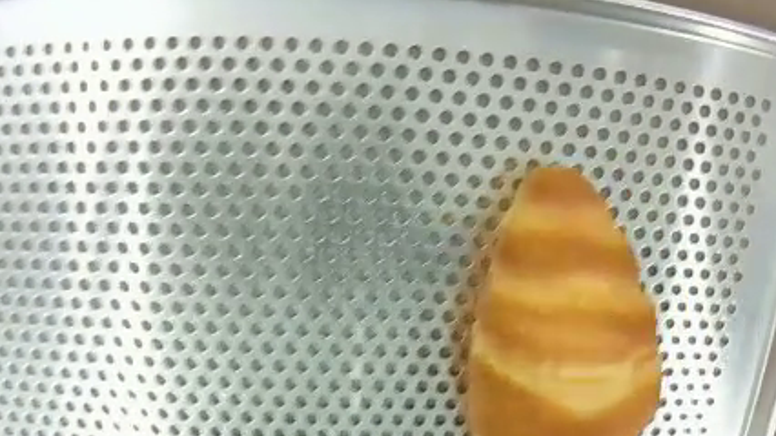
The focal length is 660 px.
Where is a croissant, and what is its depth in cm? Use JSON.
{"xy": [560, 356], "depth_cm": 20.0}
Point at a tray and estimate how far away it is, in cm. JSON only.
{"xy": [144, 212], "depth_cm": 21.2}
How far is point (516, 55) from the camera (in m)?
0.21
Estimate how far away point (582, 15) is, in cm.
21.3
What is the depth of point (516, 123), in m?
0.22
